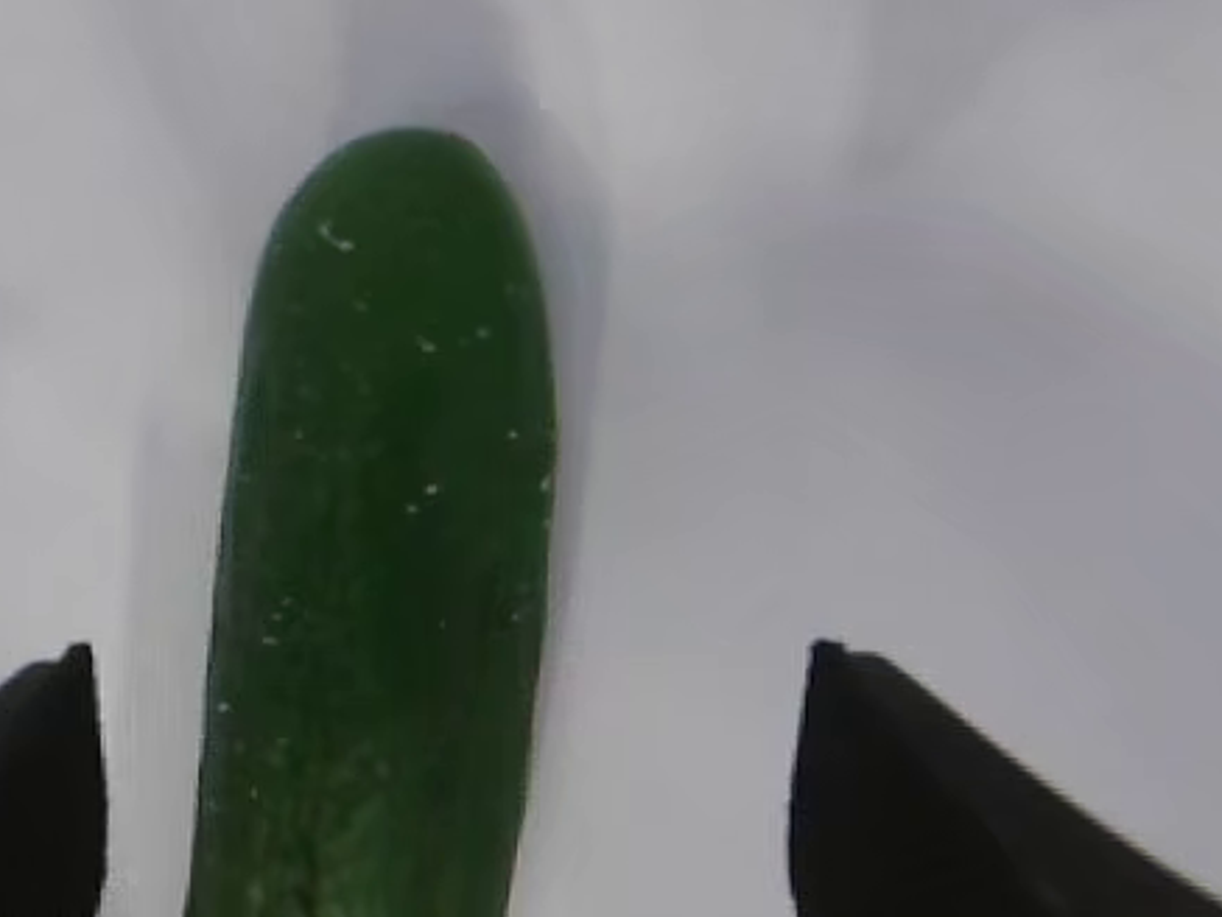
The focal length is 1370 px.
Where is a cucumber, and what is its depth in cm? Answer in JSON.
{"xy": [384, 524], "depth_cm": 15.0}
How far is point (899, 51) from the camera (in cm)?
18.8
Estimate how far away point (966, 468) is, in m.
0.190
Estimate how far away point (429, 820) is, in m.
0.151
